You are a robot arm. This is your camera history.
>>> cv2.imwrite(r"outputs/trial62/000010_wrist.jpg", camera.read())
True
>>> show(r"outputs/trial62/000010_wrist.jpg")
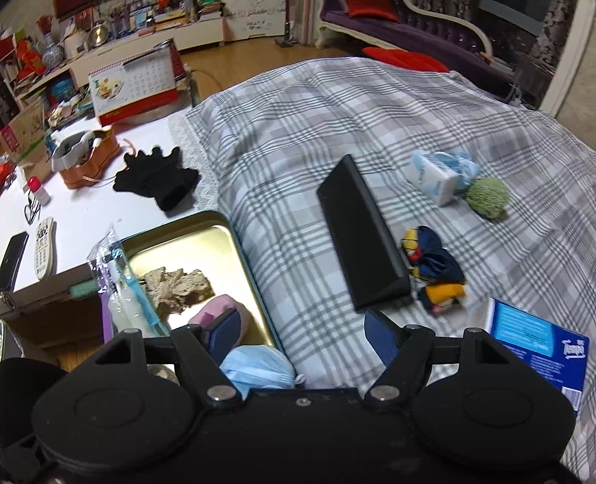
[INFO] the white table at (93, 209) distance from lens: 45 cm.
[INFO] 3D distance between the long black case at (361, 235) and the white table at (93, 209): 53 cm.
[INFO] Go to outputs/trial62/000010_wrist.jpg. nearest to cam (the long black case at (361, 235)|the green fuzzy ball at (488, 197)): The long black case.
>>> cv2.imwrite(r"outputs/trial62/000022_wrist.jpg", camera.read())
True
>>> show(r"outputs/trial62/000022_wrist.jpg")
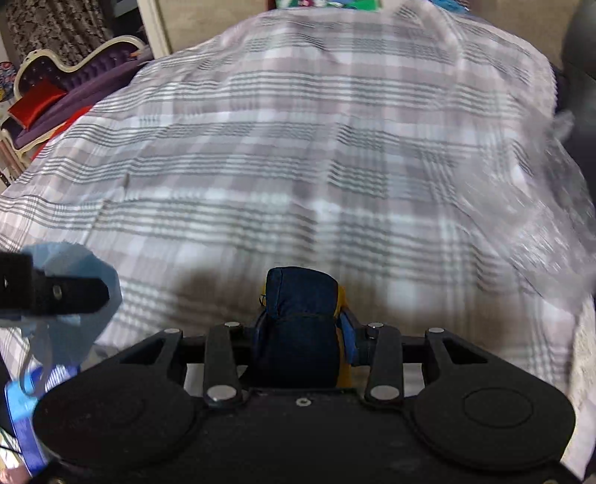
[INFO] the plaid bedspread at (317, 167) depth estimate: 33 cm.
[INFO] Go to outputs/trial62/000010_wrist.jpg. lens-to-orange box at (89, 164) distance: 46 cm.
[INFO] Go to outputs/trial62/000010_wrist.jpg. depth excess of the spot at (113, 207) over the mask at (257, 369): 20 cm.
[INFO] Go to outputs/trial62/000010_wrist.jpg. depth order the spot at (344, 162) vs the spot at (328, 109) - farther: The spot at (328, 109).
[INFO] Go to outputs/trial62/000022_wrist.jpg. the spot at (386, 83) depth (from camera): 35 cm.
